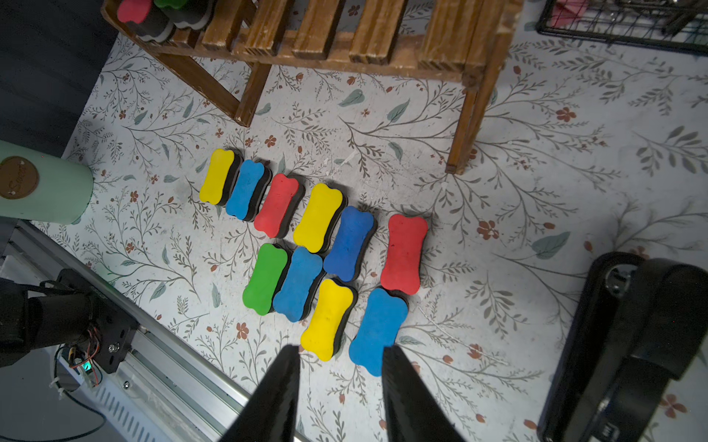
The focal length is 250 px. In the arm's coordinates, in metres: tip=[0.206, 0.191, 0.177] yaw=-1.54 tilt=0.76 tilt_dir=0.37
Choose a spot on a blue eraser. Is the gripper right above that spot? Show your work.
Blue eraser: at (387, 309)
Going straight down, the gripper lands at: (392, 313)
Gap right in the image: about -0.005 m
Gap up in the image: about 0.003 m
Image right, in the arm's axes = (cos(yaw), sin(yaw)) = (cos(-1.54), sin(-1.54)) = (0.031, -1.000)
Image up, in the arm's axes = (-sin(yaw), cos(yaw)) = (1.000, 0.031)
Move = gap right * image right + gap up * image up = -0.005 * (0.031, -1.000) + 0.003 * (1.000, 0.031) = (0.003, 0.005) m
Goal = tip + move = (0.206, 0.191) + (0.003, 0.005) = (0.209, 0.196) m
Length of the move = sqrt(0.003^2 + 0.005^2) = 0.006 m
Lined up (within 0.02 m)? 0.006 < 0.02, so yes
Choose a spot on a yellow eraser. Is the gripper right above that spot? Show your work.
Yellow eraser: at (320, 339)
Going straight down, the gripper lands at: (392, 313)
Gap right in the image: about -0.073 m
Gap up in the image: about -0.027 m
Image right, in the arm's axes = (cos(yaw), sin(yaw)) = (cos(-1.54), sin(-1.54)) = (0.031, -1.000)
Image up, in the arm's axes = (-sin(yaw), cos(yaw)) = (1.000, 0.031)
Move = gap right * image right + gap up * image up = -0.073 * (0.031, -1.000) + (-0.027) * (1.000, 0.031) = (-0.029, 0.072) m
Goal = tip + move = (0.206, 0.191) + (-0.029, 0.072) = (0.177, 0.263) m
Length of the move = sqrt((-0.029)^2 + 0.072^2) = 0.078 m
Lined up (within 0.02 m)? 0.078 >= 0.02, so no
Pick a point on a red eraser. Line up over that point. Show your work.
Red eraser: at (406, 231)
Going straight down, the gripper lands at: (392, 313)
Gap right in the image: about 0.017 m
Gap up in the image: about 0.073 m
Image right, in the arm's axes = (cos(yaw), sin(yaw)) = (cos(-1.54), sin(-1.54)) = (0.031, -1.000)
Image up, in the arm's axes = (-sin(yaw), cos(yaw)) = (1.000, 0.031)
Move = gap right * image right + gap up * image up = 0.017 * (0.031, -1.000) + 0.073 * (1.000, 0.031) = (0.074, -0.015) m
Goal = tip + move = (0.206, 0.191) + (0.074, -0.015) = (0.280, 0.176) m
Length of the move = sqrt(0.074^2 + (-0.015)^2) = 0.076 m
Lined up before the move (within 0.02 m)? 0.076 >= 0.02, so no
